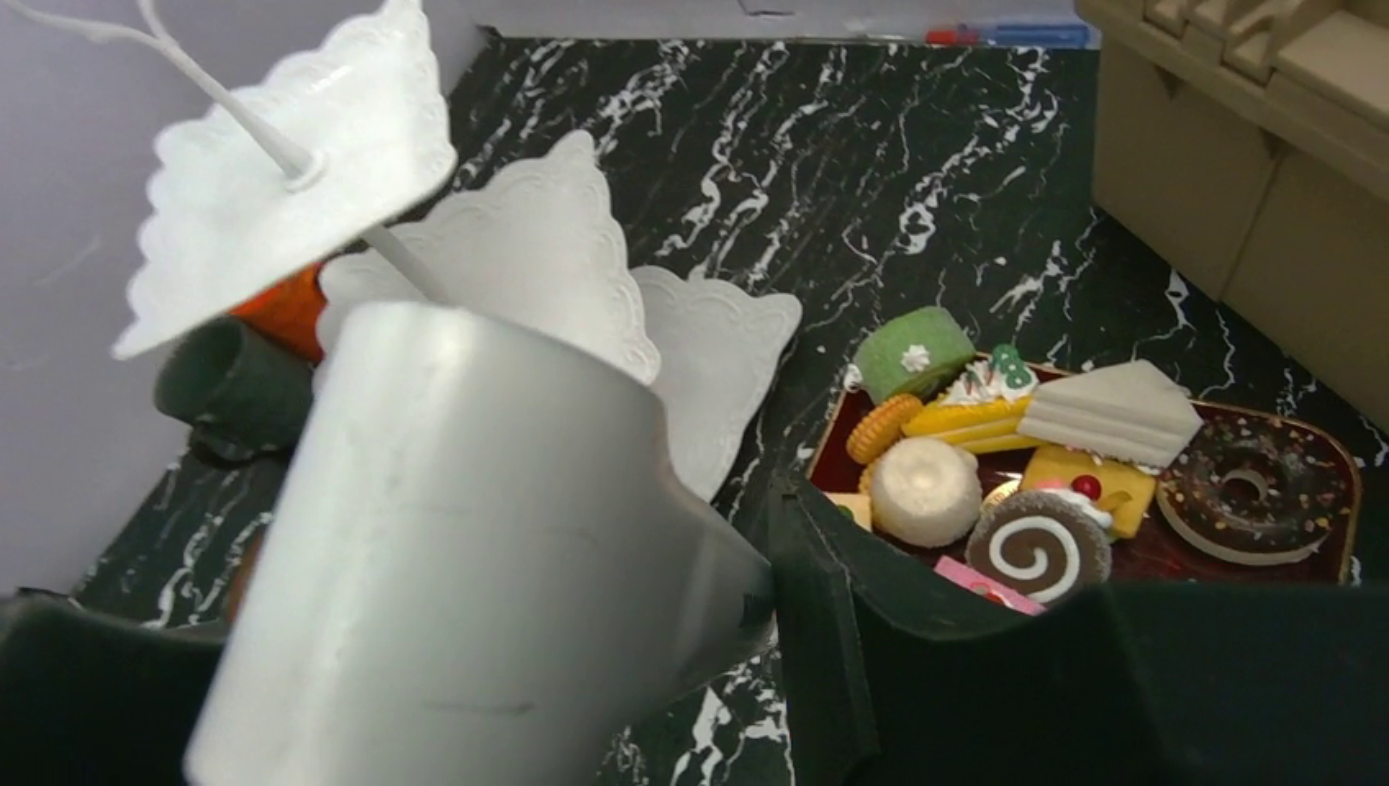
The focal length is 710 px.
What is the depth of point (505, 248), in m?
0.416
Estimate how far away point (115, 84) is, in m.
0.590
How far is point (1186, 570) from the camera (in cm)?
33.4
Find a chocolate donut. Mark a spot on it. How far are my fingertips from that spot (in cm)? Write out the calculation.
Where the fingertips would meet: pixel (658, 484), depth ≈ 14.9 cm
Chocolate donut: pixel (1252, 487), depth ≈ 32.0 cm
Ahead = object depth - fingertip depth = 32.0 - 14.9 = 17.1 cm
Right of the fingertips ≈ 26.1 cm
Down from the fingertips ≈ 2.2 cm
Distance = √(ahead² + right² + down²) = √(17.1² + 26.1² + 2.2²) = 31.3 cm
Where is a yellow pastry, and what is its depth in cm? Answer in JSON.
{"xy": [1121, 487], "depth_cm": 34.0}
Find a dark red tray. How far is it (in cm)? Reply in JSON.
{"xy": [1155, 555], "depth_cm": 34.0}
